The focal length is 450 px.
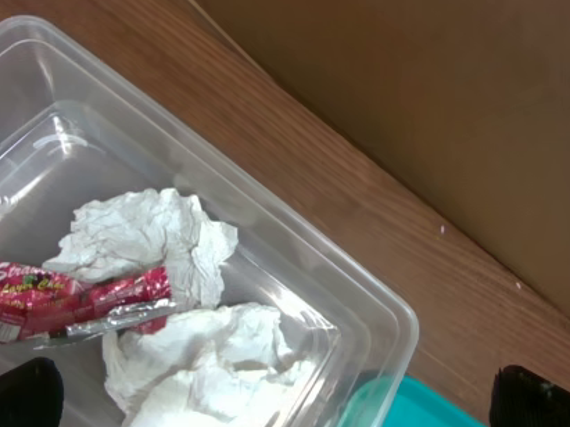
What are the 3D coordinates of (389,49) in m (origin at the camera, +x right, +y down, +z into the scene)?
(0.076, -0.120, 0.333)

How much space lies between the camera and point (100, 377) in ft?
1.02

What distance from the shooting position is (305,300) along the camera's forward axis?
1.193 feet

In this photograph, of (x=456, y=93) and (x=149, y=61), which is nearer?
(x=456, y=93)

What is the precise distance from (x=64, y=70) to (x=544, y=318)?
47.0 cm

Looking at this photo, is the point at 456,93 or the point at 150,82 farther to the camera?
the point at 150,82

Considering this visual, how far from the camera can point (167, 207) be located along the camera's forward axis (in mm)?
335

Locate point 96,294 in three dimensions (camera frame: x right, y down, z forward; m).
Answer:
(-0.123, 0.053, 0.290)

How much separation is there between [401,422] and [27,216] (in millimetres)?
334

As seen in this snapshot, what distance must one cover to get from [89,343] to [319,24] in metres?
0.29

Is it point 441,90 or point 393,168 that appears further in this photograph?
point 393,168

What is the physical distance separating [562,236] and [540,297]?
0.10 m

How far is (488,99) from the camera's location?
31.4 cm

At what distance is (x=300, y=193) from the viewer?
0.41m

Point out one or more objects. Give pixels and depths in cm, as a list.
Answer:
- brown cardboard wall (499, 99): 30.8 cm
- red-and-white wrapper (42, 295): 29.1 cm

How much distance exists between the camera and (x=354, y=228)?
0.41 metres

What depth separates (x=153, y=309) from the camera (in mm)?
286

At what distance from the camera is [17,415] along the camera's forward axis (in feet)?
0.26
